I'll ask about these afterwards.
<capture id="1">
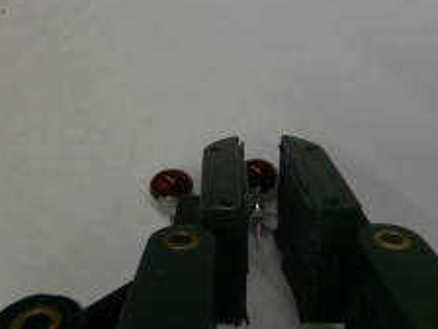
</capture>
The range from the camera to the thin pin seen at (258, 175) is 94mm.
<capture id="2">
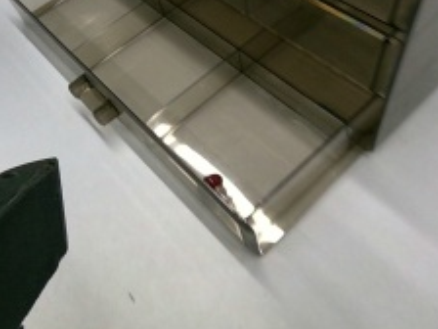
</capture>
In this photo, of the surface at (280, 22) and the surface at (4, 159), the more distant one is the surface at (4, 159).
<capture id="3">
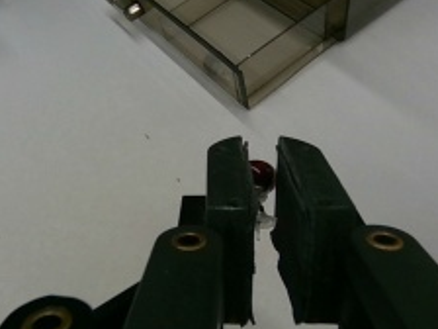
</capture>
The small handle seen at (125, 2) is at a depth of 267mm.
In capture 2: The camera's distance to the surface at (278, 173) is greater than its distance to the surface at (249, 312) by 29mm.
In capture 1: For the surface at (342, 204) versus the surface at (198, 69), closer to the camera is the surface at (342, 204).
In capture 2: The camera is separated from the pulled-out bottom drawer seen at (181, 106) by 215mm.
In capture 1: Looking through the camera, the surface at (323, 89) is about 129mm away.
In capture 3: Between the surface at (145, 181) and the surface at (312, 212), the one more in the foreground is the surface at (312, 212).
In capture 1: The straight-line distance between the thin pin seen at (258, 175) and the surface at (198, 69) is 57mm.
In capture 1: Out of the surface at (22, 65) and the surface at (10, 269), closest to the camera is the surface at (10, 269).
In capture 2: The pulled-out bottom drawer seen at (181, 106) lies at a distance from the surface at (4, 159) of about 99mm.
